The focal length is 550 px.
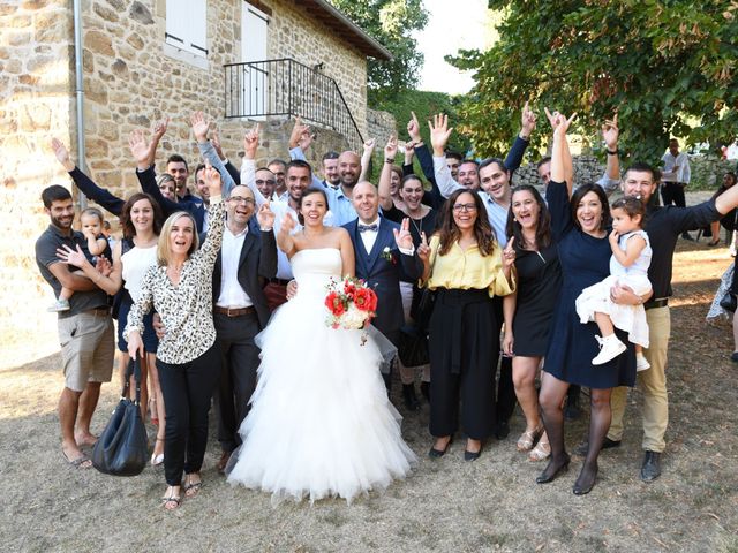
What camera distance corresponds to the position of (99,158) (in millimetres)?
7902

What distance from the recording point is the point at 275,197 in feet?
16.9

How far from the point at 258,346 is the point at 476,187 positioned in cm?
254

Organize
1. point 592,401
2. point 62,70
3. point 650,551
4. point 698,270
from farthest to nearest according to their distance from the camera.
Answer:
point 698,270, point 62,70, point 592,401, point 650,551

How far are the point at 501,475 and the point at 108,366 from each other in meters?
3.06

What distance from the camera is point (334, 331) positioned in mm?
3750

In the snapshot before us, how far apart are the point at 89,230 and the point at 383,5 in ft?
73.3

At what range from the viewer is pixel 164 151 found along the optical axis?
9.39 meters

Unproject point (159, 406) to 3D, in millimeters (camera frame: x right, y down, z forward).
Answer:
(-1594, 988, 4215)

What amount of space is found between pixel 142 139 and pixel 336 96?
11.3m

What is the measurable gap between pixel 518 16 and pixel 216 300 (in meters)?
5.44

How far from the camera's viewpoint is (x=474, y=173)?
498cm

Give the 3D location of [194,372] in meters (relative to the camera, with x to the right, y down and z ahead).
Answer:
(-1.13, 0.62, 3.57)

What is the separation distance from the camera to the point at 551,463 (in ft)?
12.5

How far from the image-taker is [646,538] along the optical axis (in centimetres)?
313

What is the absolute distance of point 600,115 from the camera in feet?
19.7

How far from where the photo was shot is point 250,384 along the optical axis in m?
3.97

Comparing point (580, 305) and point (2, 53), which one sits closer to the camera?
point (580, 305)

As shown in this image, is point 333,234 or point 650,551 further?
point 333,234

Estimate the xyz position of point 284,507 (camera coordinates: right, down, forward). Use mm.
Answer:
(-544, 1484, 3551)

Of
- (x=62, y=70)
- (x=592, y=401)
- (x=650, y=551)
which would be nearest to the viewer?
(x=650, y=551)

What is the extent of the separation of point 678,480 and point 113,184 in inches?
308

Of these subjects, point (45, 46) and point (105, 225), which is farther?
point (45, 46)
